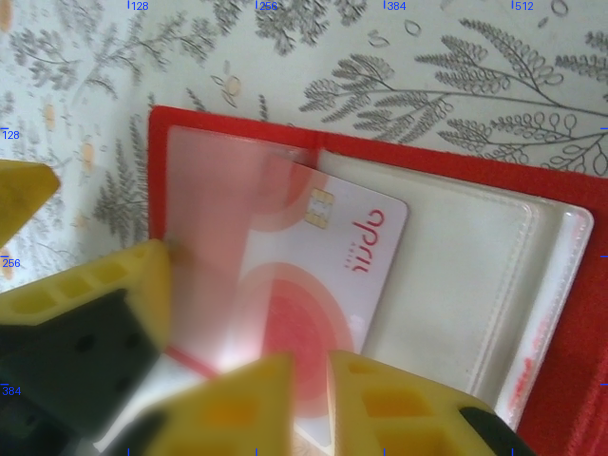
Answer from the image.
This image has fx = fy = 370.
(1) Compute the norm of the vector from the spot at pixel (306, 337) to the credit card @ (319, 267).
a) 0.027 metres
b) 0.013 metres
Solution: a)
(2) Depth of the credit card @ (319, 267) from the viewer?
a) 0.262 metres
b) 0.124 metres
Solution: b)
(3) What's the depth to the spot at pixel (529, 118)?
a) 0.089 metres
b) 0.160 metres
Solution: a)
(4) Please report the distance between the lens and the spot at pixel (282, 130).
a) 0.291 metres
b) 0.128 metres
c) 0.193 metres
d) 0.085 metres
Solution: b)
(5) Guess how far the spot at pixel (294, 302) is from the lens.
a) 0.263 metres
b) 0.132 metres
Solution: b)
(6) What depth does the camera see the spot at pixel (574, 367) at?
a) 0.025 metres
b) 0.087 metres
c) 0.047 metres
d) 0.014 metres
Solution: b)
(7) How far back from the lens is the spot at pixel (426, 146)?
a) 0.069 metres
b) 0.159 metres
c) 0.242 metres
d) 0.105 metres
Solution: d)
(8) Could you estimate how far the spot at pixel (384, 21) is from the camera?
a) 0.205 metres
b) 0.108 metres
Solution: b)
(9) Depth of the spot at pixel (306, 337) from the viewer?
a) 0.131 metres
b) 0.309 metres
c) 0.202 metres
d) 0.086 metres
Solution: a)
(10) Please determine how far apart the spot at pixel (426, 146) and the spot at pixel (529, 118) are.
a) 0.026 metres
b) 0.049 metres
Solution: a)
